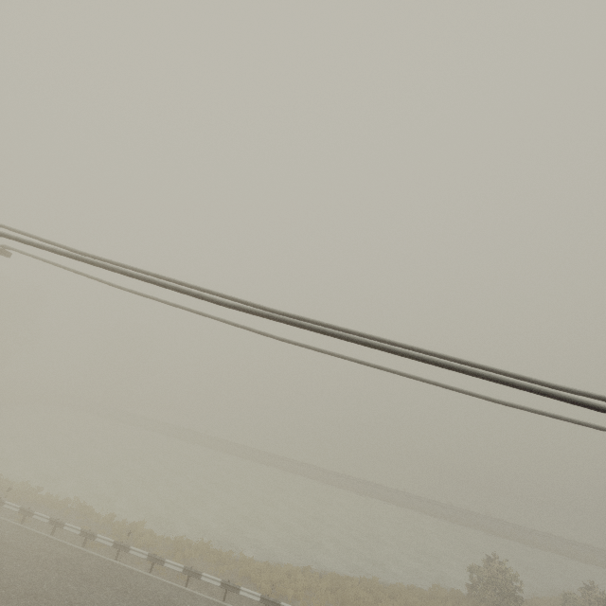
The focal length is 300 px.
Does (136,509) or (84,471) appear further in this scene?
(84,471)

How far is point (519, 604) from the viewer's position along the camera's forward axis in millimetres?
18812

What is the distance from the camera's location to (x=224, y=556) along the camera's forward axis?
58.5 ft

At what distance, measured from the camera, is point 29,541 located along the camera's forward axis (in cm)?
1530

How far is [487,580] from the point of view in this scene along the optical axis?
20.0 meters

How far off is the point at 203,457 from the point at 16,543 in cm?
2776

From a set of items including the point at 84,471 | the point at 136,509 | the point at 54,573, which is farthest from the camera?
the point at 84,471

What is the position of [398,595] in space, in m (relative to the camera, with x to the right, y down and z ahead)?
(5.77, 17.71, 18.38)

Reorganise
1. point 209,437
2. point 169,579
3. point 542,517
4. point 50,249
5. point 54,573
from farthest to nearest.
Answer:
point 542,517, point 209,437, point 169,579, point 54,573, point 50,249

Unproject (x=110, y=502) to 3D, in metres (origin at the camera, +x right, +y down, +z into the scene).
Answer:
(-14.48, 14.98, 22.77)

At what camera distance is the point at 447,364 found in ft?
9.84

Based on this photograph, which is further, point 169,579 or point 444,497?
point 444,497

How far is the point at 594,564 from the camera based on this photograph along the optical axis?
112ft

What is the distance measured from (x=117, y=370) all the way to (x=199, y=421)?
20.2m

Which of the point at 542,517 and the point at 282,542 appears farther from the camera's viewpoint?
the point at 542,517
